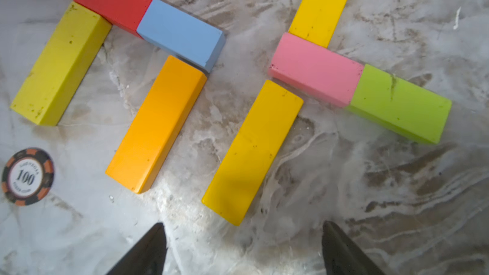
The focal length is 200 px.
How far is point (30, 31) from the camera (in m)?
0.173
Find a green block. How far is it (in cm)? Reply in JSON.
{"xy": [389, 101], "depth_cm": 13.5}
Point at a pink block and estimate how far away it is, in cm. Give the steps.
Pixel: (323, 73)
Opposite edges: (275, 52), (355, 88)
Size in pixels = sqrt((355 - 275)**2 + (88 - 52)**2) = 88 px
Real size ~ 5.9 cm
Depth = focal length * real size / size in pixels = 200 * 5.9 / 88 = 13.4 cm
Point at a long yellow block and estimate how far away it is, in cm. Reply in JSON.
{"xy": [50, 84], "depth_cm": 15.1}
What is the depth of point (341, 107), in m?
0.147
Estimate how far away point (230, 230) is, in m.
0.146
